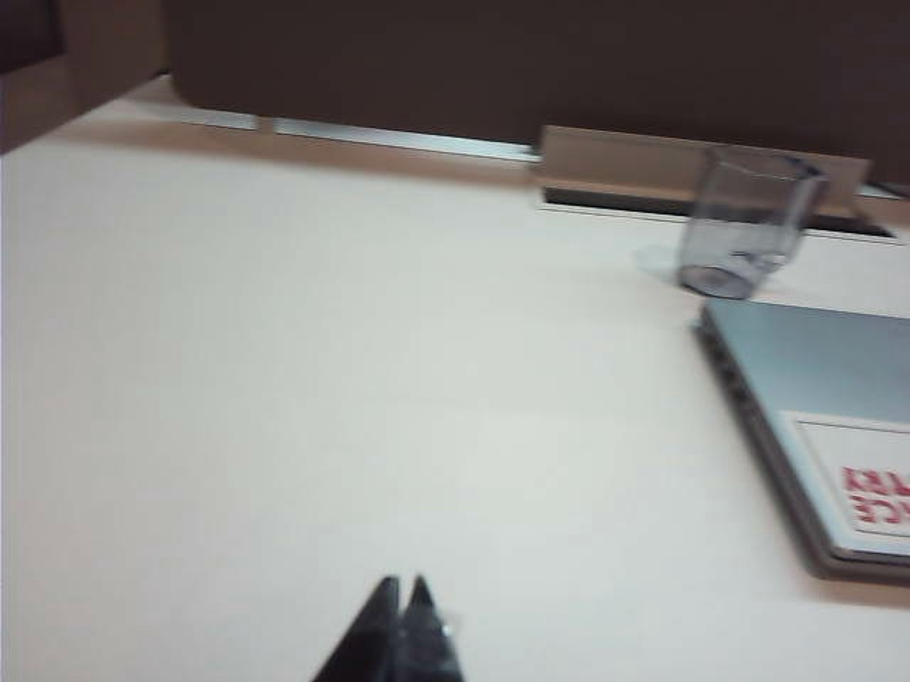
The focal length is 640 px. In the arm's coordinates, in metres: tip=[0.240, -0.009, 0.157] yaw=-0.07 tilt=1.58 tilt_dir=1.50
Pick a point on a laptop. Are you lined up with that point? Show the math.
Laptop: pixel (839, 426)
Going straight down, the gripper lands: below the picture
Error right in the picture ~ 0.219 m
Error up in the picture ~ 0.222 m
Picture right, in the arm's axes = (cos(yaw), sin(yaw)) = (cos(-0.07), sin(-0.07)) = (0.998, -0.070)
Picture up, in the arm's axes = (-sin(yaw), cos(yaw)) = (0.070, 0.998)
Move = error right * picture right + error up * picture up = 0.219 * (0.998, -0.070) + 0.222 * (0.070, 0.998) = (0.234, 0.206) m
Target = tip + move = (0.240, -0.009) + (0.234, 0.206) = (0.474, 0.197) m
Length of the move = sqrt(0.234**2 + 0.206**2) = 0.312 m
Lined up (within 0.02 m)? 0.312 >= 0.02, so no
